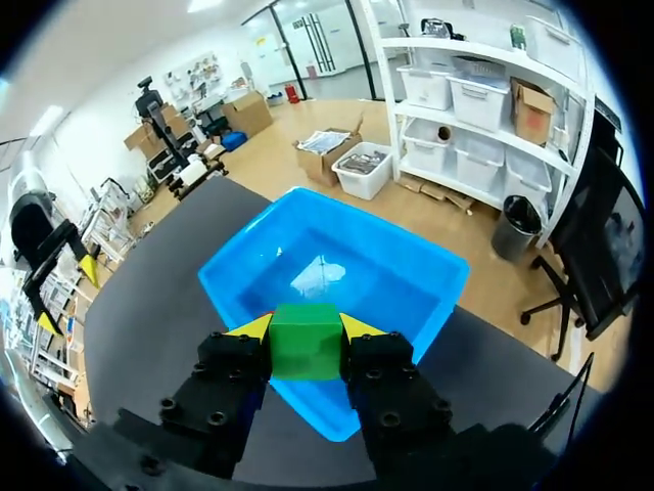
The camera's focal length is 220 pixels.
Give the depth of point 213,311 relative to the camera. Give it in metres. roughly 0.27 m
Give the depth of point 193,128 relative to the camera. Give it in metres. roughly 2.74 m
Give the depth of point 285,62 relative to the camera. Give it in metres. roughly 2.95 m
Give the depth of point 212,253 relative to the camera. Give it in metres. roughly 0.35 m
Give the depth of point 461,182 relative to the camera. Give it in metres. roughly 1.02 m
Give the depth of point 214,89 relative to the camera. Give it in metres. roughly 3.16 m
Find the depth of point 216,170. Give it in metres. roughly 2.10 m
